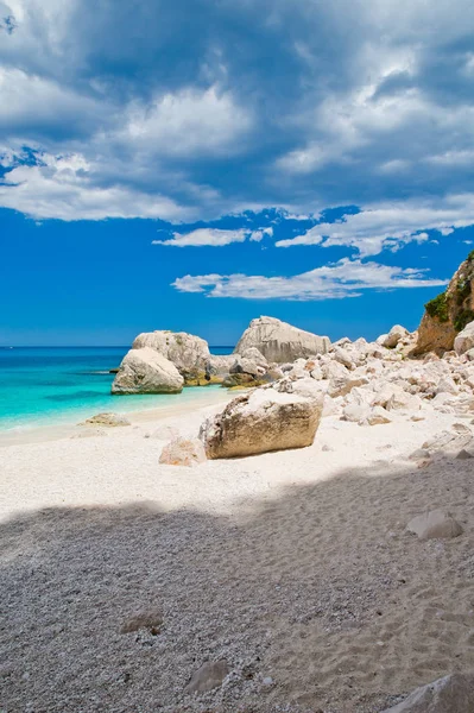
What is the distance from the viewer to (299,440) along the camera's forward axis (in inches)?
373

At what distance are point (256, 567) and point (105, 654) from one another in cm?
167

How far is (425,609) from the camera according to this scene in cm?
357

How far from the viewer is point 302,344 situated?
133 ft

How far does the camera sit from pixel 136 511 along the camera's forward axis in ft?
21.3

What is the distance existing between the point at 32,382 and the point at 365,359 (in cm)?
2466

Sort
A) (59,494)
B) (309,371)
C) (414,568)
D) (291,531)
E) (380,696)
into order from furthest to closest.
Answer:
1. (309,371)
2. (59,494)
3. (291,531)
4. (414,568)
5. (380,696)

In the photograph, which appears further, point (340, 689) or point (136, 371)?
point (136, 371)

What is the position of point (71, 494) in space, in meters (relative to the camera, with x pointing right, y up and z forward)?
(-2.58, -2.16, 7.27)

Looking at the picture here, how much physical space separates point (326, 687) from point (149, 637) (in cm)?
144

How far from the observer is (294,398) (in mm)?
9383

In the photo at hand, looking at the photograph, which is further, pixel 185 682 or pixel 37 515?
pixel 37 515

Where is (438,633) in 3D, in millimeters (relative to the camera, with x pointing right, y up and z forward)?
(1412, -1939, 3258)

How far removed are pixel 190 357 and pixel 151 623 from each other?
99.7ft

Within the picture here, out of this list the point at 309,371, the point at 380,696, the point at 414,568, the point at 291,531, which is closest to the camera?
the point at 380,696

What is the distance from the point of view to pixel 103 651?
3.47 metres

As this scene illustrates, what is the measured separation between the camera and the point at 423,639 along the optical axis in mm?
3211

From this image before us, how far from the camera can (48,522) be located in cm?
619

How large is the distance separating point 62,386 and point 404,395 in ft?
81.3

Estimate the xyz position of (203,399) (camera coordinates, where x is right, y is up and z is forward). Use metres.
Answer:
(-1.75, -2.28, 24.50)

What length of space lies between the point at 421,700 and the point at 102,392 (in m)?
27.0

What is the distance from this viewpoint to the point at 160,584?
4426mm

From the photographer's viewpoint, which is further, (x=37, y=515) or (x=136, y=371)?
(x=136, y=371)
